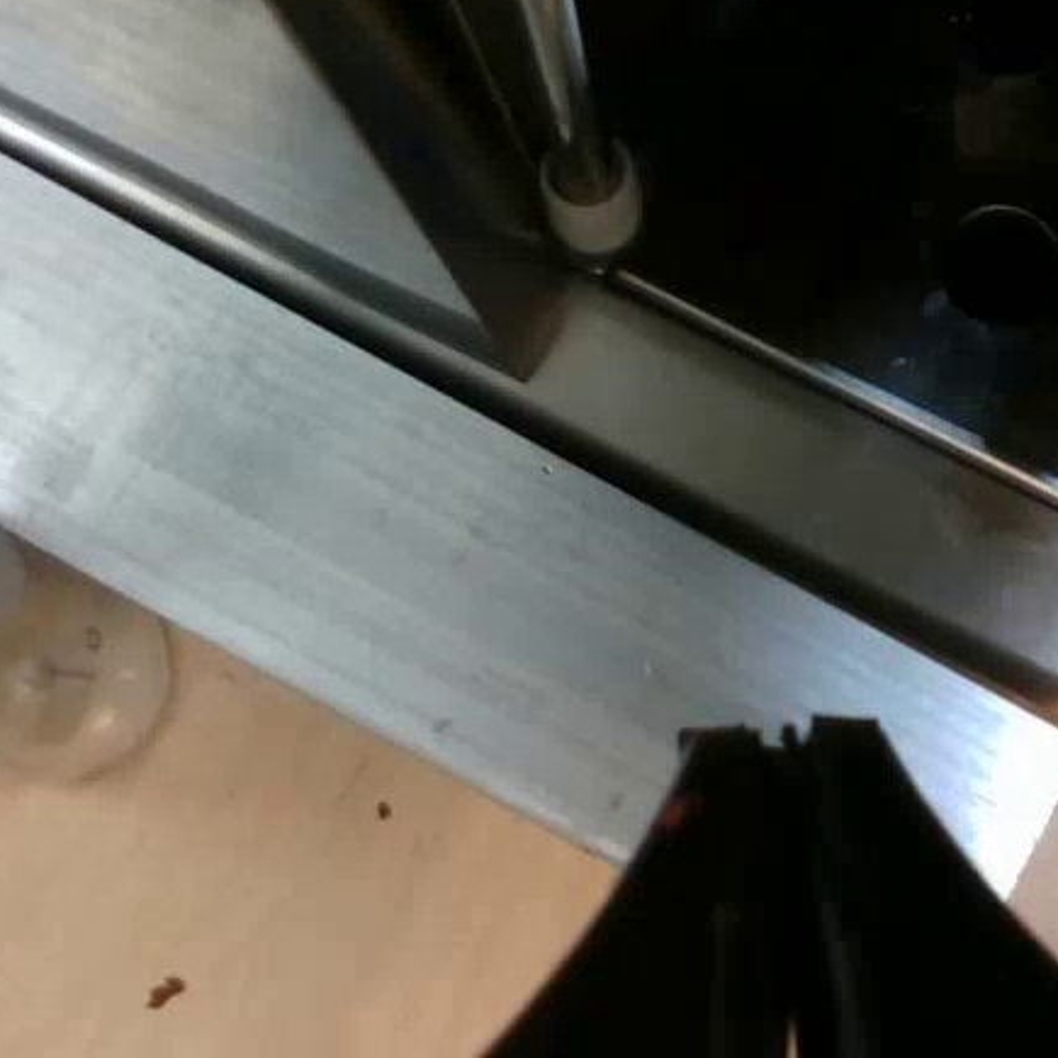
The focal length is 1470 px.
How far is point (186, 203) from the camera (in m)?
0.228
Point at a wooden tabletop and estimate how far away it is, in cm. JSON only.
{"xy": [312, 888], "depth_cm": 26.4}
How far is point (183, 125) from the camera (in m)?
0.229
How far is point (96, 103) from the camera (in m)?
0.229
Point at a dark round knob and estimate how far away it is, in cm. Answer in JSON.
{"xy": [1005, 261], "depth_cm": 22.6}
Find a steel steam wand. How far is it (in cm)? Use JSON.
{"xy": [555, 74], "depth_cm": 15.6}
